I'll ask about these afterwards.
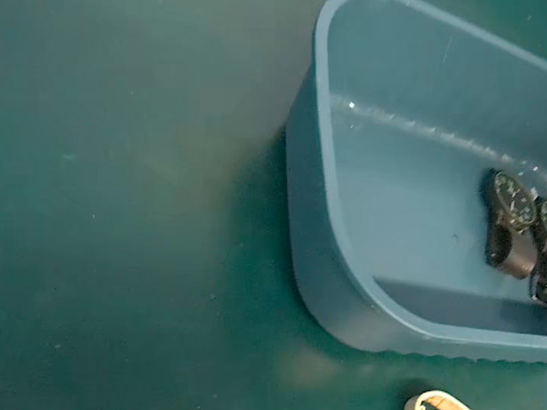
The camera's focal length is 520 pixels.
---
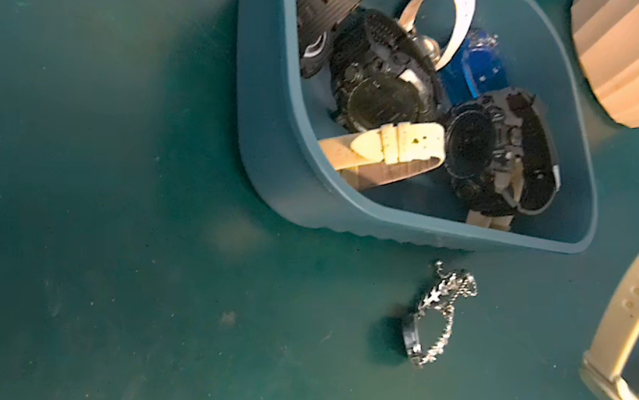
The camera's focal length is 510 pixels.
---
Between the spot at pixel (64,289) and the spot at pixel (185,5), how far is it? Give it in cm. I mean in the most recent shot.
Close to 13.3 cm.
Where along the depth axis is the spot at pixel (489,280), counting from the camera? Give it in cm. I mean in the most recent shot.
Its depth is about 34.9 cm.
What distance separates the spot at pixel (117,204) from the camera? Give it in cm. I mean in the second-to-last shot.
It's about 23.4 cm away.
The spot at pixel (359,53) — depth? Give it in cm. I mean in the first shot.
27.8 cm or so.
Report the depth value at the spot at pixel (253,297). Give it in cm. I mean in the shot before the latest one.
Maybe 23.8 cm.
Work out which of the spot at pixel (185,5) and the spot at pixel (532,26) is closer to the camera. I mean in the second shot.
I'd say the spot at pixel (185,5).
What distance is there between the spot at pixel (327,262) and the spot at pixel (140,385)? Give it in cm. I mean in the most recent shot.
Just about 10.5 cm.
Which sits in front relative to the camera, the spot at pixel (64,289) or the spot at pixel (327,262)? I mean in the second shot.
I'd say the spot at pixel (64,289).
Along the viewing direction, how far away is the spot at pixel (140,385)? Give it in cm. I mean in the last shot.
I'd estimate 19.8 cm.
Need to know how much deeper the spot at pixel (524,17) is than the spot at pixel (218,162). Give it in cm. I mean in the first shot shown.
Depth difference is 16.0 cm.
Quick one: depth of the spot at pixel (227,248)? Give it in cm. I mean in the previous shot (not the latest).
The camera is 24.3 cm from the spot at pixel (227,248).
